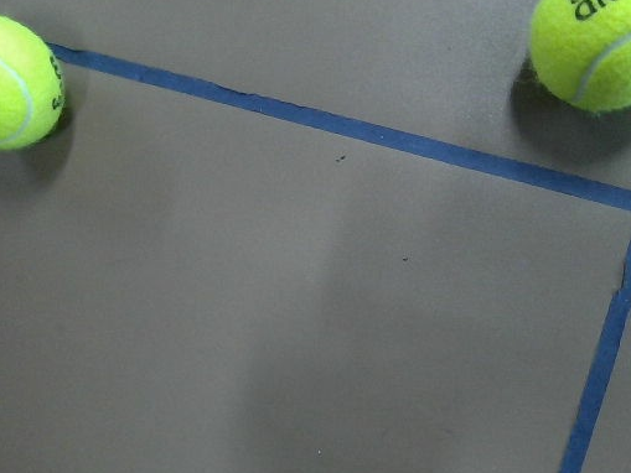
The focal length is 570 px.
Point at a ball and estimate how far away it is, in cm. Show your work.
Location: (10, 84)
Endpoints: (10, 19), (10, 149)
Span in pixels = 149 - 19 = 130 px
Physical span ≈ 6.6 cm
Depth = focal length · physical span / span in pixels = 570 · 6.6 / 130 = 28.9 cm
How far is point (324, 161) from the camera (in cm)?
31.1
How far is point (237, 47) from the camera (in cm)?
32.1
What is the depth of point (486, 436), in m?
0.291
